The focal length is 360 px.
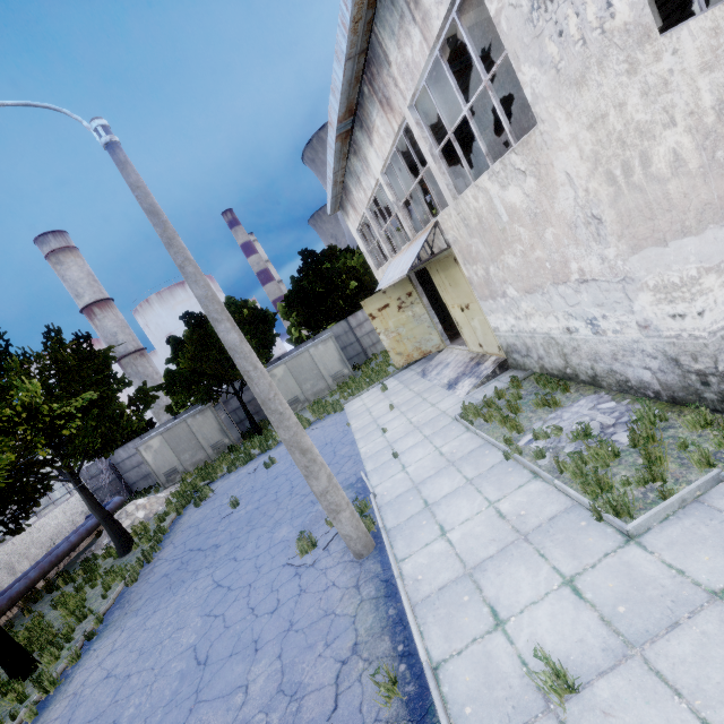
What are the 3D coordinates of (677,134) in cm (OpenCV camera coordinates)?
(428, -310, 492)

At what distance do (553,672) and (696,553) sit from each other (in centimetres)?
219

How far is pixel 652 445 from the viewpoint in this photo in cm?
588

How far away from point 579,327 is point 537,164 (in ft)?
11.2

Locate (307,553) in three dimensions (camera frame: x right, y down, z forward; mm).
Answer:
(-1233, 4308, 8133)

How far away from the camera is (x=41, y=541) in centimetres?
1855

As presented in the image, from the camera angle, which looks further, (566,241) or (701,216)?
(566,241)

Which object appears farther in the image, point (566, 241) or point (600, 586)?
point (566, 241)

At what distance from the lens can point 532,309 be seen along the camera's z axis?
898 cm

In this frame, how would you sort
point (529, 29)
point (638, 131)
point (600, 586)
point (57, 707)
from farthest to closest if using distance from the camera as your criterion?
1. point (57, 707)
2. point (529, 29)
3. point (638, 131)
4. point (600, 586)

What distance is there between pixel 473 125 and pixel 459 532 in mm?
8126

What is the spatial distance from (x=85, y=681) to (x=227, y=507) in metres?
6.11

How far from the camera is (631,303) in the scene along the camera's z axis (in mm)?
6160

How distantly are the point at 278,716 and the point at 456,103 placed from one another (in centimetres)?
2139

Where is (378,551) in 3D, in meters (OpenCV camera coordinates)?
(0.32, 3.67, 7.01)

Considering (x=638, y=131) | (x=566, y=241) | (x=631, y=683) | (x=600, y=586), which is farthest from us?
(x=566, y=241)

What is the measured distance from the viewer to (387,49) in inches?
344

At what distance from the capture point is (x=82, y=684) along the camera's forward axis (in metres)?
8.11

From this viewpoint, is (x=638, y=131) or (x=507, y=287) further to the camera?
(x=507, y=287)

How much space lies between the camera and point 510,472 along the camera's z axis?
711 centimetres

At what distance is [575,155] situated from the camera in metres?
5.65

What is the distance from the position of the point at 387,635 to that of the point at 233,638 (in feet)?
11.5

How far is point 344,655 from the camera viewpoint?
5.29 m
